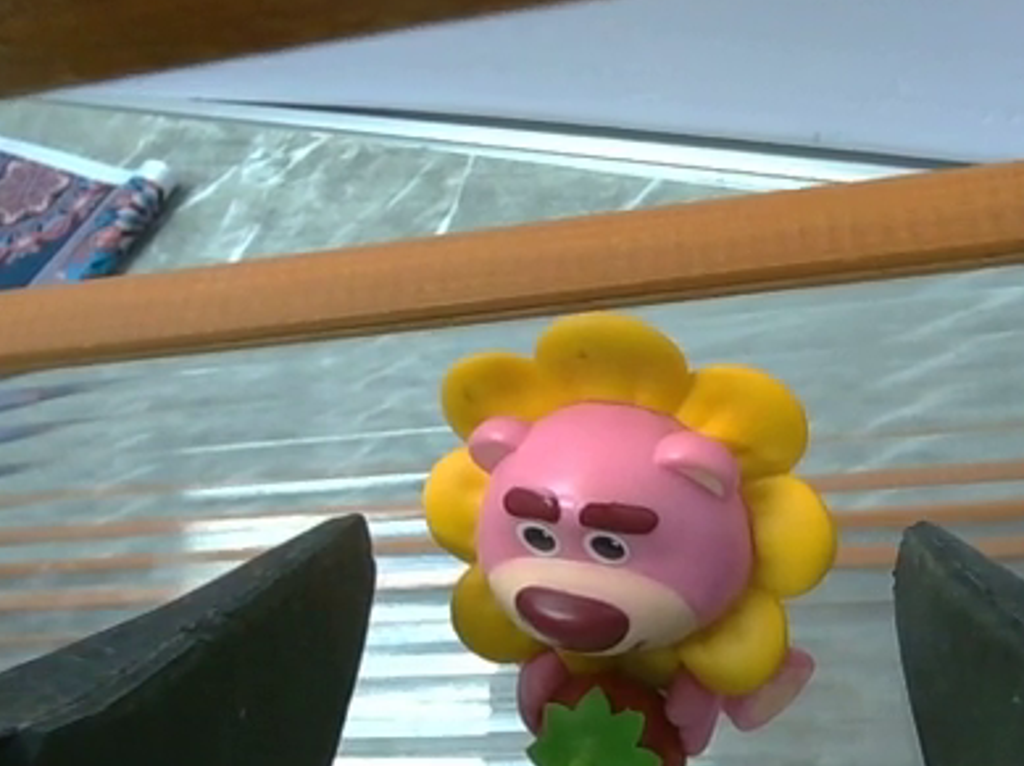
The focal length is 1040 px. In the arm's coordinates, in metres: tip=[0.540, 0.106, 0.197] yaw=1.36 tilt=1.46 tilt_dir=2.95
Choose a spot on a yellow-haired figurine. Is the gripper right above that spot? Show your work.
Yellow-haired figurine: at (627, 514)
Where the gripper would land: (625, 544)
Error right in the picture ≈ 0.007 m
Error up in the picture ≈ -0.009 m, after correcting for the viewing angle (in raw pixels, the point is above the landing spot)
Picture right, in the arm's axes = (cos(yaw), sin(yaw)) = (cos(1.36), sin(1.36)) = (0.209, 0.978)
Picture up, in the arm's axes = (-sin(yaw), cos(yaw)) = (-0.978, 0.209)
Move = error right · picture right + error up · picture up = 0.007 · (0.209, 0.978) + (-0.009) · (-0.978, 0.209) = (0.010, 0.005) m
Goal = tip + move = (0.540, 0.106) + (0.010, 0.005) = (0.550, 0.111) m
Distance to move = √(0.010² + 0.005²) = 0.011 m
Lined up (within 0.02 m)? 0.011 < 0.02, so yes
